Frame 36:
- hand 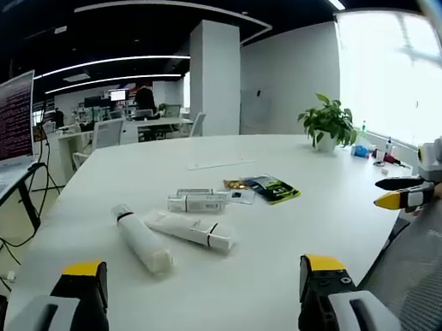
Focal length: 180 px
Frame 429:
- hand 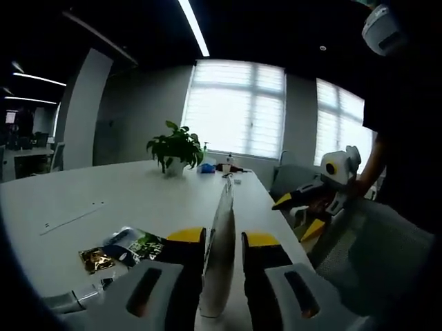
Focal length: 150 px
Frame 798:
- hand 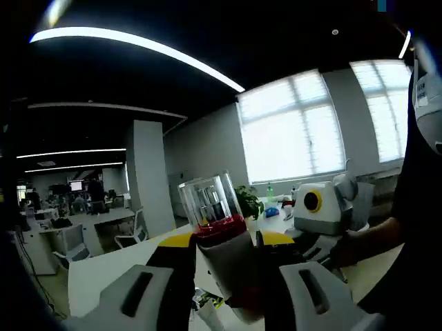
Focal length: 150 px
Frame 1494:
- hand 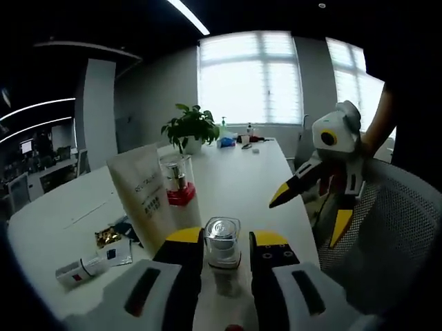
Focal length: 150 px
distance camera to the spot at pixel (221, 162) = 0.74 m
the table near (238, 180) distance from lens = 0.51 m
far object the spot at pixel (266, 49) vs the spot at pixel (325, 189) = The spot at pixel (266, 49)
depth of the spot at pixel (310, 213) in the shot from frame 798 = 0.15 m
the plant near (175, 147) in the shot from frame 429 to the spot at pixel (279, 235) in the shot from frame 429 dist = 0.75 m
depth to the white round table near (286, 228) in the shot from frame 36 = 0.33 m
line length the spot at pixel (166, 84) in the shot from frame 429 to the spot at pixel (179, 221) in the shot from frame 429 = 2.91 m
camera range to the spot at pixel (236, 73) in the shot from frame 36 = 3.10 m
